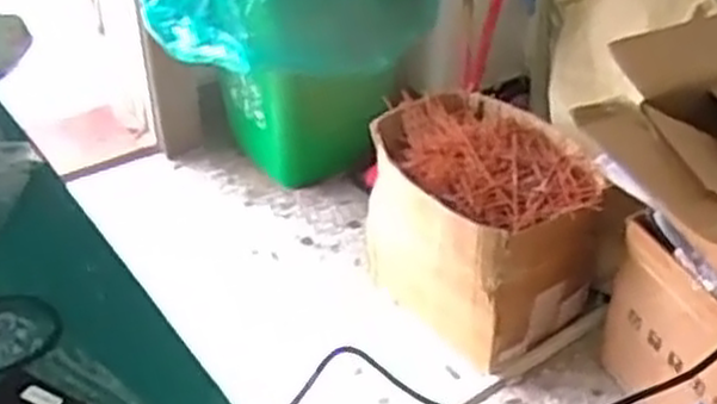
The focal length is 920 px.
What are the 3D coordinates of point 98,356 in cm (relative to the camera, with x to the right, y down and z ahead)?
(-18.4, 11.1, 68.5)

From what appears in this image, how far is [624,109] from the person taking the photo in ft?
4.480

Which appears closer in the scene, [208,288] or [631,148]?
[631,148]

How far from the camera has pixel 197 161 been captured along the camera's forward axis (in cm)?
206.8

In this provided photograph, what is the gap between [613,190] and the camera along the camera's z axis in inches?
60.79

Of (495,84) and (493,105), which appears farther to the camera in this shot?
(495,84)

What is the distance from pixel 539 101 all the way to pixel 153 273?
0.968 m

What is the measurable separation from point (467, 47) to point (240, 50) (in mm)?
602

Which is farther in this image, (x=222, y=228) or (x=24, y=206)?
(x=222, y=228)

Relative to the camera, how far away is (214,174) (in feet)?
6.588

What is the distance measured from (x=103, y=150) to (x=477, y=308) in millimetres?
1036

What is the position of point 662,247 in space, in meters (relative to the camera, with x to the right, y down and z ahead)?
(0.496, 0.074, 1.456)

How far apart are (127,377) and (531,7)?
1680 millimetres

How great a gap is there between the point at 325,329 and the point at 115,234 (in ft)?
1.513

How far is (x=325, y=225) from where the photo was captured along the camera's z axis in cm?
196.8

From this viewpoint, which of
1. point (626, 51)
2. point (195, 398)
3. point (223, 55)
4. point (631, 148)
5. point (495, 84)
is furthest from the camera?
point (495, 84)

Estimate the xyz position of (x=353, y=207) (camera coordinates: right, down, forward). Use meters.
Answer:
(-0.008, 0.013, 1.980)

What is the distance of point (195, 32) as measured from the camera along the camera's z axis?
67.88 inches

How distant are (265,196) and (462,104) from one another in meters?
0.486

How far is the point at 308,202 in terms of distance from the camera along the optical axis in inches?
78.13

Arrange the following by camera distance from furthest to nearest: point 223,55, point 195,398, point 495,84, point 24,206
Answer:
point 495,84 → point 223,55 → point 24,206 → point 195,398

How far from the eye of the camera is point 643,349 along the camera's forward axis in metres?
1.496

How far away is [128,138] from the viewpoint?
2.167 metres
